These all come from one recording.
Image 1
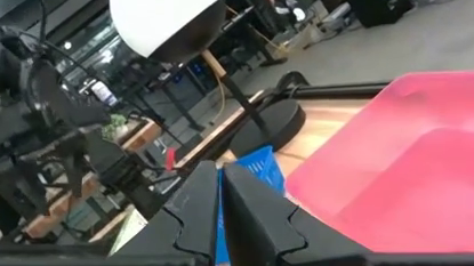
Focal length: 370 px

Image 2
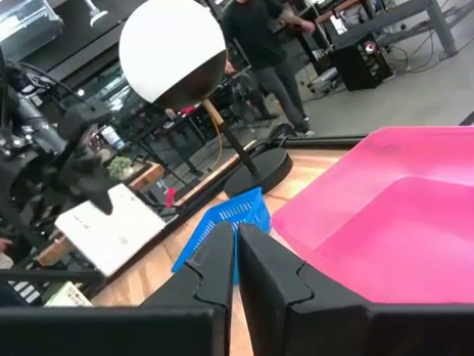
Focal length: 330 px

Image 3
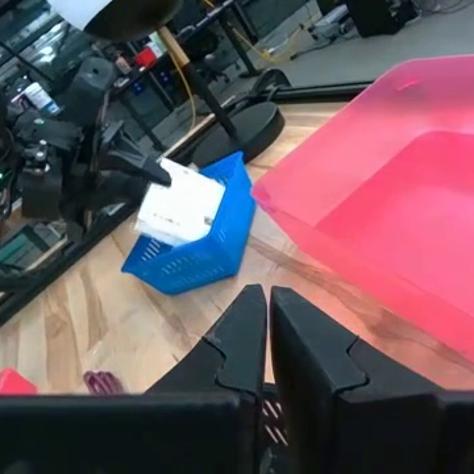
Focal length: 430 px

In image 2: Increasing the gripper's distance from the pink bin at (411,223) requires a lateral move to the left.
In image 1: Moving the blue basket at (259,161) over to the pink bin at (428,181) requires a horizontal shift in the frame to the right.
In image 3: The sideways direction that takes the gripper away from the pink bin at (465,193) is left.
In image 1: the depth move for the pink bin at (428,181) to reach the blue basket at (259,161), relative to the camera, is farther
